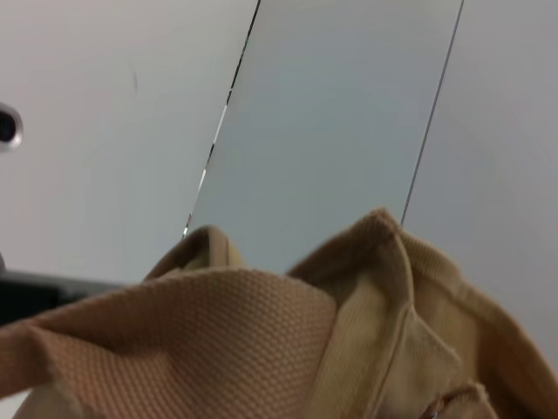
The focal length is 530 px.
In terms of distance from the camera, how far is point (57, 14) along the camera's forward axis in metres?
0.692

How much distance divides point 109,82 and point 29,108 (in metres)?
0.117

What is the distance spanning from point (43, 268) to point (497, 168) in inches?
23.50

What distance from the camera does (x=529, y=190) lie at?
54.8 cm

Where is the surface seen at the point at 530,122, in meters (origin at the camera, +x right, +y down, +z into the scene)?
(0.261, -0.094, 0.566)

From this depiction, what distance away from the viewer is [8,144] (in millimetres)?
678

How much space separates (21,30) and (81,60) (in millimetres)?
82

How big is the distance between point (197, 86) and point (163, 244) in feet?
0.858

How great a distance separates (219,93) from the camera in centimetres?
88.5

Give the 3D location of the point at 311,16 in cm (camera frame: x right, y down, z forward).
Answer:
(4.1, -29.8, 81.4)

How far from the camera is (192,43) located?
835 millimetres

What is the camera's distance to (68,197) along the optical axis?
2.431 feet

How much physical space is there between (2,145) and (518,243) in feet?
2.035

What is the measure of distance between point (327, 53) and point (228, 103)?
204mm

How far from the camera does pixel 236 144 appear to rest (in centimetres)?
84.7

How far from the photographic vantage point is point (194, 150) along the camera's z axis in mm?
871

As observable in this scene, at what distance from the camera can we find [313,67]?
2.568ft

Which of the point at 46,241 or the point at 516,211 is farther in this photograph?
the point at 46,241

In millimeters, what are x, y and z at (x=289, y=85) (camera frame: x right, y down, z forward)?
(8, -192, 807)

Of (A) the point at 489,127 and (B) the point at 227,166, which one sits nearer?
(A) the point at 489,127

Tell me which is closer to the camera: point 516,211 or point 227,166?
point 516,211
